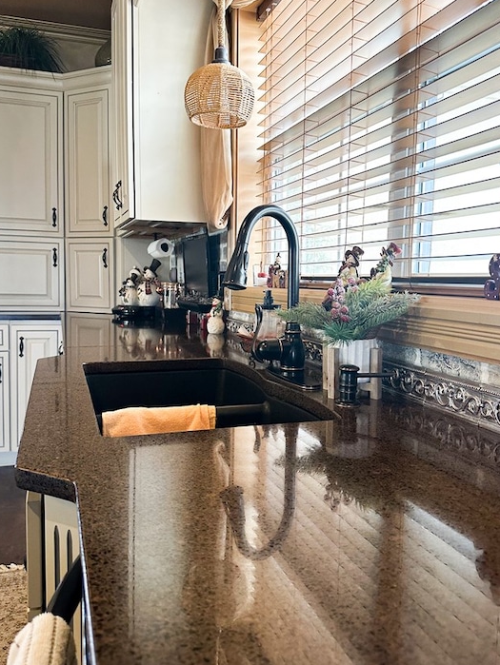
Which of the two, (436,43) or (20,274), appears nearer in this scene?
(436,43)

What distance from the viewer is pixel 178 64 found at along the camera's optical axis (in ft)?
8.41

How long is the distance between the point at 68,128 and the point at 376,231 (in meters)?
2.76

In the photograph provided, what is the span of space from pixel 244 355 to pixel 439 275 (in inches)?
29.1

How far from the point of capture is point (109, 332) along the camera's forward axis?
2.60m

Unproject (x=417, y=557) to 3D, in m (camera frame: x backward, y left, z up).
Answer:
(-0.52, -0.15, -0.20)

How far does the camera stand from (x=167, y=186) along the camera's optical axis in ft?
8.60

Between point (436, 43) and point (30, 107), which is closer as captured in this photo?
point (436, 43)

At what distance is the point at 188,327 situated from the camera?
2.78 m

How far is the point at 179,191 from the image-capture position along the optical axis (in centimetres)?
264

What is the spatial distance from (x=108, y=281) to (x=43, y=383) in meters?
2.49

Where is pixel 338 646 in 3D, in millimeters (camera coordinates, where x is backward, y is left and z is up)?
(-384, -58, -207)

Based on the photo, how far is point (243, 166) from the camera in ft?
8.02

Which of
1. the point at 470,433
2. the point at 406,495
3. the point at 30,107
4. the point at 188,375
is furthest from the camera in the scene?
the point at 30,107

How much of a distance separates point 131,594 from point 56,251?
3623 mm

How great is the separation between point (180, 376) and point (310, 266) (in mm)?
637

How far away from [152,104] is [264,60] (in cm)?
54

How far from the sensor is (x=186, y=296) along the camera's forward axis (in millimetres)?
3115

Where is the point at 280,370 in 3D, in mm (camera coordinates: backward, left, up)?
(-1445, -76, -95)

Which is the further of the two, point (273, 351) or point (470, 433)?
point (273, 351)

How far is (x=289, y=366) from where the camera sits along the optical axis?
142 centimetres

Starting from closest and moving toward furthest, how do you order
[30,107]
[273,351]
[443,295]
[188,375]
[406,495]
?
[406,495]
[443,295]
[273,351]
[188,375]
[30,107]

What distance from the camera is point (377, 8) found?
1525mm
